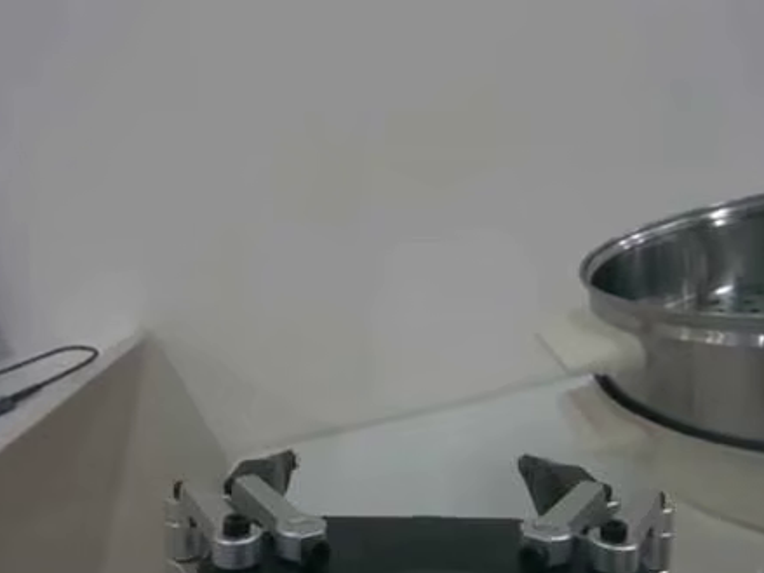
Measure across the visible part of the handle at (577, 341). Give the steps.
Actual size ≈ 5.6 cm
Edges: (546, 344), (636, 338)
Size in the image = sqrt((636 - 546)^2 + (344 - 338)^2) = 90 px
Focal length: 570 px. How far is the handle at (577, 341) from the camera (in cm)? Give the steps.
Depth = focal length * actual size / size in the image = 570 * 5.6 / 90 = 35.5 cm
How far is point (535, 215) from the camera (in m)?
0.688
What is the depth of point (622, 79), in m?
0.643
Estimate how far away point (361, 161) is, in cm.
67.9
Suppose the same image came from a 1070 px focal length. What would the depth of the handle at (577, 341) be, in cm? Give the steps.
Depth = focal length * actual size / size in the image = 1070 * 5.6 / 90 = 66.6 cm
